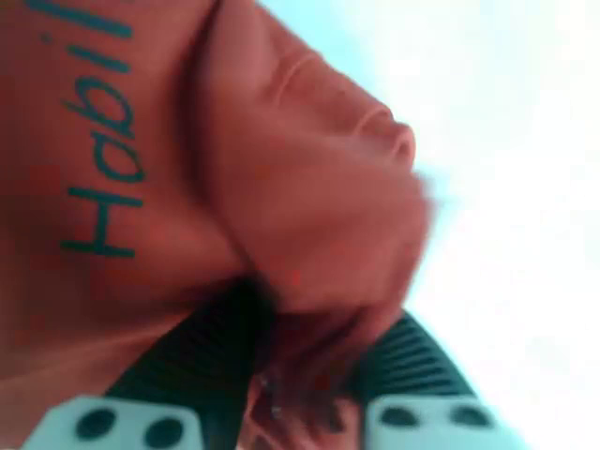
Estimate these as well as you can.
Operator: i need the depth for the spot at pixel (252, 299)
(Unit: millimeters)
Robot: 119 millimeters.
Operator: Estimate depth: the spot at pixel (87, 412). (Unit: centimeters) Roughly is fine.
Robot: 7 centimeters.
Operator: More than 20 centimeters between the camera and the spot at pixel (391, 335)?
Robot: No.
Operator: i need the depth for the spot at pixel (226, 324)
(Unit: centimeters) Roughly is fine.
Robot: 11 centimeters.
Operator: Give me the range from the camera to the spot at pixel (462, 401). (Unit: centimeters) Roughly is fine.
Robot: 8 centimeters.
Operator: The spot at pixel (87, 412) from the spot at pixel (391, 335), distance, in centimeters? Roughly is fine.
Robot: 7 centimeters.
